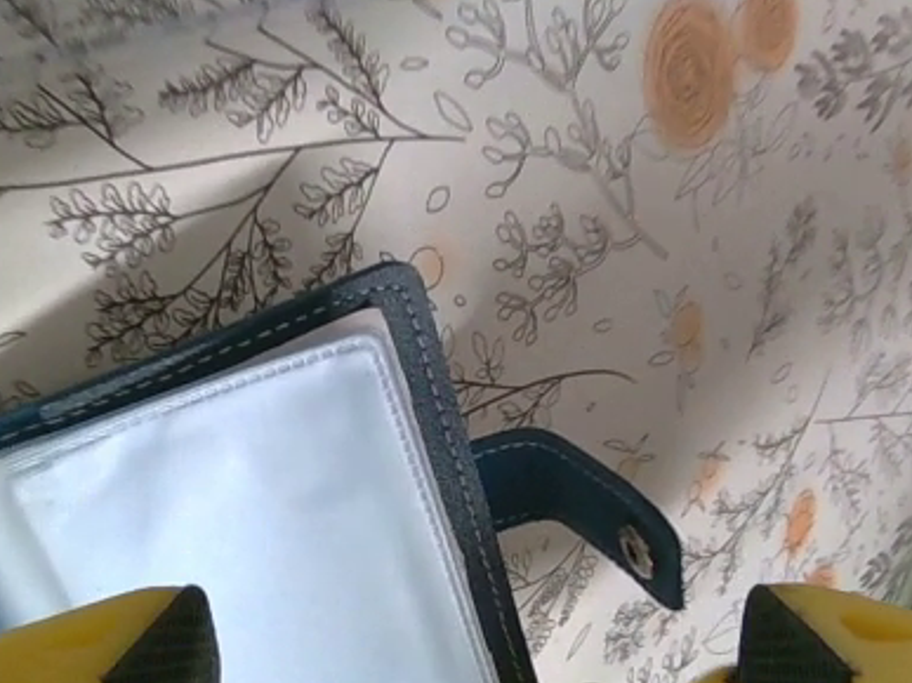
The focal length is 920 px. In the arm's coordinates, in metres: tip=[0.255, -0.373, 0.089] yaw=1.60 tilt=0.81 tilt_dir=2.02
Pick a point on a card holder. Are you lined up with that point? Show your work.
Card holder: pixel (283, 453)
Where the gripper would land if lowered vertically: (224, 495)
Offset right in the image ≈ 0.008 m
Offset up in the image ≈ 0.006 m
Image right, in the arm's axes = (cos(yaw), sin(yaw)) = (cos(1.60), sin(1.60)) = (-0.029, 1.000)
Image up, in the arm's axes = (-sin(yaw), cos(yaw)) = (-1.000, -0.029)
Move = offset right · image right + offset up · image up = 0.008 · (-0.029, 1.000) + 0.006 · (-1.000, -0.029) = (-0.006, 0.008) m
New position = tip + move = (0.255, -0.373) + (-0.006, 0.008) = (0.249, -0.365) m
Length of the move = √((-0.006)² + 0.008²) = 0.010 m
Lined up (within 0.02 m)? 0.010 < 0.02, so yes
